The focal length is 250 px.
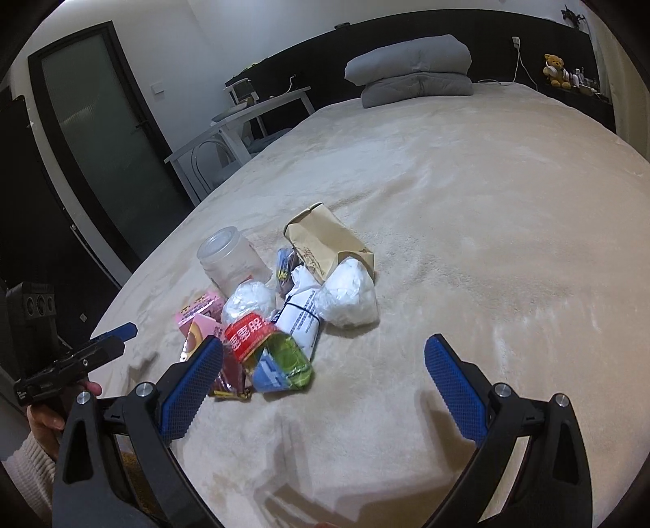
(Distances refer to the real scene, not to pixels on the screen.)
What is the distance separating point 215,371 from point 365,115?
1.082 metres

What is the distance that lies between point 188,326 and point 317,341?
154 mm

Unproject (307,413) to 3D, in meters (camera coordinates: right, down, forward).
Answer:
(-0.011, 0.109, 0.167)

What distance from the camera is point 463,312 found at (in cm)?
17.8

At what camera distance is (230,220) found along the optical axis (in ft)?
1.612

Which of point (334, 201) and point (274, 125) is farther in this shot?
point (274, 125)

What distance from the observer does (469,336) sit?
0.162m

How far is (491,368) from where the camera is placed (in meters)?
0.136

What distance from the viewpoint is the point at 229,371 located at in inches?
7.52

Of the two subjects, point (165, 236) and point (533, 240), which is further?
point (165, 236)

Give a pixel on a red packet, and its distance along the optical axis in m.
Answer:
(248, 335), 0.176 m

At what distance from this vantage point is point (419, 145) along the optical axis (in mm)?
443

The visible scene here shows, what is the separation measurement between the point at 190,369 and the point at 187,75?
2.147 metres

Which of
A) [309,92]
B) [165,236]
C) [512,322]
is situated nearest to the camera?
[512,322]

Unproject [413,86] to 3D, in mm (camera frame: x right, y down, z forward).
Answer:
(459, -918, 939)

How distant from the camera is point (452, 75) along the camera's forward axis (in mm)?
826

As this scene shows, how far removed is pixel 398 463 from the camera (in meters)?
0.120

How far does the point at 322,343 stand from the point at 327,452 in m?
0.093
